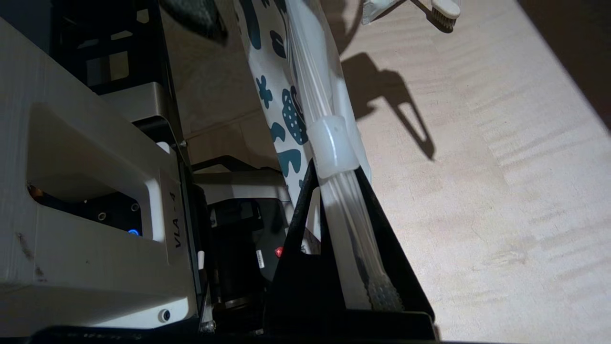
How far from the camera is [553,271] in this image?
0.180 meters

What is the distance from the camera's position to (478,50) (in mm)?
239

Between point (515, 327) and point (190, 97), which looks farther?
point (190, 97)

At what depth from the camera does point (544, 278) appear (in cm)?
17.9

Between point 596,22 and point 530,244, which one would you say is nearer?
point 530,244

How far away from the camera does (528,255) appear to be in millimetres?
185

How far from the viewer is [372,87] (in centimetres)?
23.9

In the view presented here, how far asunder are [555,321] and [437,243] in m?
0.073

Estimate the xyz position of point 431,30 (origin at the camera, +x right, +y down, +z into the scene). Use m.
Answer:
(0.103, -0.114, 0.251)

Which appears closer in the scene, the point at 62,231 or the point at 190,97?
the point at 62,231

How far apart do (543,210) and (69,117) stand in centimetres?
30.8

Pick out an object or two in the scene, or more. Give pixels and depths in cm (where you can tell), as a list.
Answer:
- slider (332, 148)
- table (477, 191): 20.2 cm

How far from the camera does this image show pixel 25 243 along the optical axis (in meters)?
0.142

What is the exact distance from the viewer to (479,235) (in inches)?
7.56

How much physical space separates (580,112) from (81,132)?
0.343m

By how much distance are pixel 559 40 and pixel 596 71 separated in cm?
3.5

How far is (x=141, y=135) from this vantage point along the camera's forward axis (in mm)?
294

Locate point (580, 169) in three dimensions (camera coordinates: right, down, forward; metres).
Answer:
(0.179, 0.000, 0.199)
